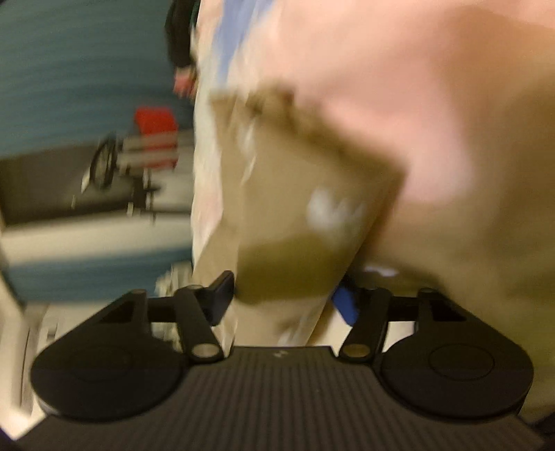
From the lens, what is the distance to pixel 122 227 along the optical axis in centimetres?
176.8

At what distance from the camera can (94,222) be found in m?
1.629

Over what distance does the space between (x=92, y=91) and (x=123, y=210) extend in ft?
3.317

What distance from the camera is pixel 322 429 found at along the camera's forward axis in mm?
35

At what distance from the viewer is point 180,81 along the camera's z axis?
1.043 metres

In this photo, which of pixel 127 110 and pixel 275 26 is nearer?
pixel 275 26

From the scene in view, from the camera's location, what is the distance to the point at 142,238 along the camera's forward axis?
1.893 m

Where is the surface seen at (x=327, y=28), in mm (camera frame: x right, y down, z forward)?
(25, -105, 114)

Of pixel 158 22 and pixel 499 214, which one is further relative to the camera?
pixel 158 22

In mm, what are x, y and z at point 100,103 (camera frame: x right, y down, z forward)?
(-1028, -643, 1083)

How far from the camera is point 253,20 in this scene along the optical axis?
197mm

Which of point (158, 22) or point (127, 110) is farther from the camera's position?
point (127, 110)

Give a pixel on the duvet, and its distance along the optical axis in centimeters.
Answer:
[416,86], 7.9 centimeters

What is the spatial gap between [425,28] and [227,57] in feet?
0.885

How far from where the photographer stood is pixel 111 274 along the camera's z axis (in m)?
1.844

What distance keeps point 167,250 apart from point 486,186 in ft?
7.396

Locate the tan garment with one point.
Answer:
[295, 194]

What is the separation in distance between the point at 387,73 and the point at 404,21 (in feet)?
0.083

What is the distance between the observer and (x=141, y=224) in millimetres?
1834
